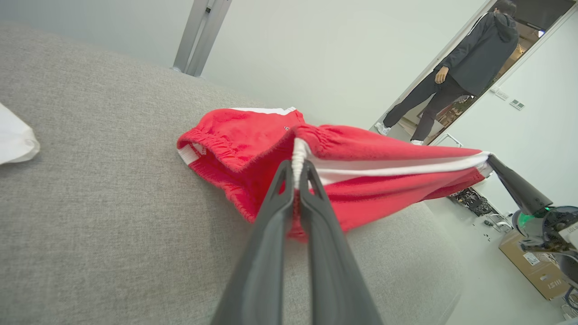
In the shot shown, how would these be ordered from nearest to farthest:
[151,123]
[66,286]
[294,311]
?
[66,286], [294,311], [151,123]

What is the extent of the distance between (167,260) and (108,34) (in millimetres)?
614

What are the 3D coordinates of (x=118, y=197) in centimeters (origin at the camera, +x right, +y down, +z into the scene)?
(-12.7, 3.2, 16.1)

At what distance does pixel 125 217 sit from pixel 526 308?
2.458m

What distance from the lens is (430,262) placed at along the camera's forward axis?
37.4cm

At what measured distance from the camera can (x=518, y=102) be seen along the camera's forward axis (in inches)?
112.70

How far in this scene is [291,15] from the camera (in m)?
0.648

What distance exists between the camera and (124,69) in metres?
0.281

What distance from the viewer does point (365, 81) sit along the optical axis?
3.187ft

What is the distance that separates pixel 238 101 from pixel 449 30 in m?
1.090

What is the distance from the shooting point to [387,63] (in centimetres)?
94.9

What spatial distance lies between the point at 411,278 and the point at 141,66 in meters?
0.494

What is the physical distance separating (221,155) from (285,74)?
650mm

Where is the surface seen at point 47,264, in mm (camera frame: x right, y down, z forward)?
(-137, 62, 116)

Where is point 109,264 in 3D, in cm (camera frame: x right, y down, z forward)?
(-11.2, 6.8, 13.3)

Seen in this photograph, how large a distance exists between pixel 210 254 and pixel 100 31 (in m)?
0.623

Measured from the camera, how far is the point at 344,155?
0.408 feet

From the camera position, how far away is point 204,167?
21.7 cm

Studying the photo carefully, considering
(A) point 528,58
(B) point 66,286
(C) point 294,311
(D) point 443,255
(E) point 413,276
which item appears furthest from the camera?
(A) point 528,58

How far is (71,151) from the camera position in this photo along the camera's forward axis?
0.539 feet

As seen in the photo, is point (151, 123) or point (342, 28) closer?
point (151, 123)

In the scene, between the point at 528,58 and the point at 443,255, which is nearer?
the point at 443,255

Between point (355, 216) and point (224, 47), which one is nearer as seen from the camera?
point (355, 216)
